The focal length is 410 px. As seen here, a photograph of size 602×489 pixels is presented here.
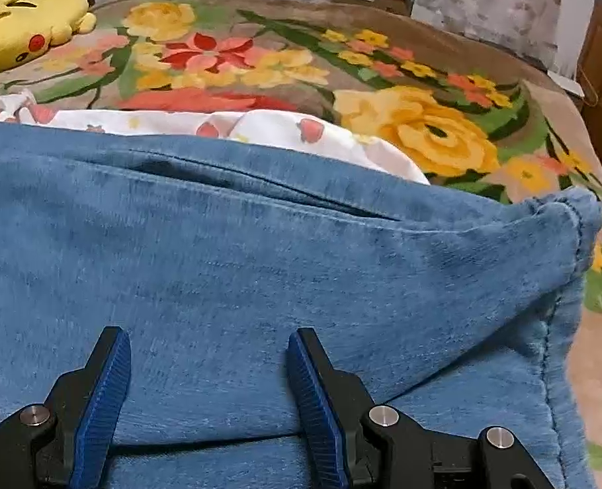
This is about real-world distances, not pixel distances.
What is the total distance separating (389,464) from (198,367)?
0.229 feet

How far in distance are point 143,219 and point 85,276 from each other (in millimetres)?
30

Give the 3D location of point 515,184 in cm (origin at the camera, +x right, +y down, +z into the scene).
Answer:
(38.6, -10.1, 66.0)

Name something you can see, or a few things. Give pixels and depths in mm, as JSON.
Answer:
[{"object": "yellow plush toy", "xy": [20, 26], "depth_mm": 699}, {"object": "floral blanket", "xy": [410, 112], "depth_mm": 760}]

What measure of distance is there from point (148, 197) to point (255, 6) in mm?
1088

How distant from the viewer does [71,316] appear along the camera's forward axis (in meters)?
0.123

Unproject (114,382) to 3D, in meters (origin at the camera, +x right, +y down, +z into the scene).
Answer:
(-0.046, 0.036, 0.093)

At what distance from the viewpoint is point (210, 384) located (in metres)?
0.116

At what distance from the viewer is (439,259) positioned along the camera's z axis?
0.145 m

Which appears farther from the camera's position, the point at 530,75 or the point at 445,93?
the point at 530,75

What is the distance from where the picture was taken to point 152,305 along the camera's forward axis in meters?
0.130

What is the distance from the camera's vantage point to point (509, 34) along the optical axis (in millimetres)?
1459

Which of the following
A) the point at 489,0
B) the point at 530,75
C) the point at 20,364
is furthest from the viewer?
the point at 489,0

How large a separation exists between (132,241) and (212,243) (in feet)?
0.095

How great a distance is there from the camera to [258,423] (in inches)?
4.23

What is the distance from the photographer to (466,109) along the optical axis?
2.615 feet

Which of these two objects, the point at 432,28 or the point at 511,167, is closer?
the point at 511,167

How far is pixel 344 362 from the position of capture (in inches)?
5.00
